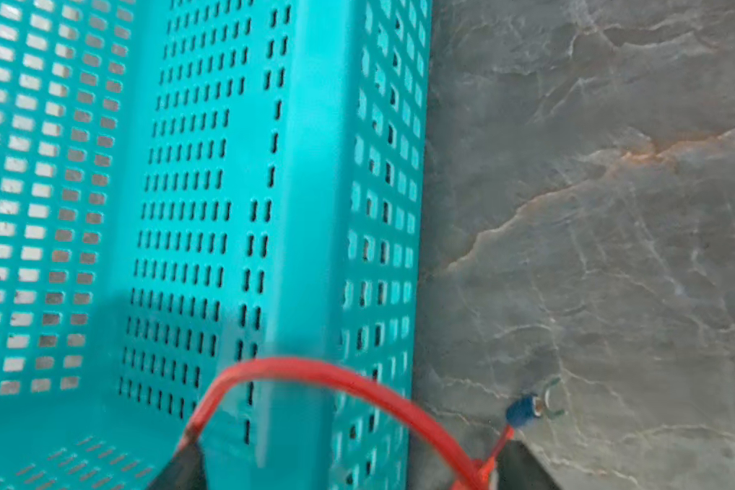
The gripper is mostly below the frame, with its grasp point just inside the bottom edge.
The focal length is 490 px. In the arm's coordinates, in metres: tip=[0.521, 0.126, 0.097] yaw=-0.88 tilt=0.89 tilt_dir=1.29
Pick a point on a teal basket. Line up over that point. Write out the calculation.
Teal basket: at (149, 203)
Where the gripper would land: (345, 469)
Offset right in the image ≈ -0.192 m
Offset up in the image ≈ 0.087 m
Image right, in the arm's axes = (cos(yaw), sin(yaw)) = (cos(-0.88), sin(-0.88)) = (0.637, -0.771)
Image up, in the arm's axes = (-sin(yaw), cos(yaw)) = (0.771, 0.637)
Move = offset right × image right + offset up × image up = -0.192 × (0.637, -0.771) + 0.087 × (0.771, 0.637) = (-0.055, 0.203) m
Goal = tip + move = (0.521, 0.126) + (-0.055, 0.203) = (0.466, 0.329) m
Distance to move = √((-0.055)² + 0.203²) = 0.210 m
Lined up before moving (within 0.02 m)? 0.210 ≥ 0.02, so no
